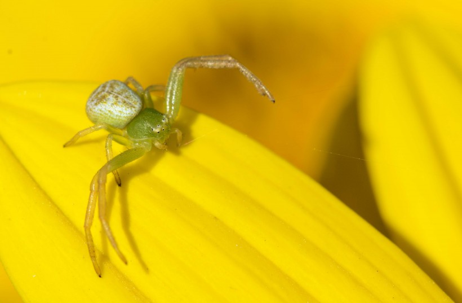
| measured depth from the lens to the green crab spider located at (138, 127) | 40mm. |
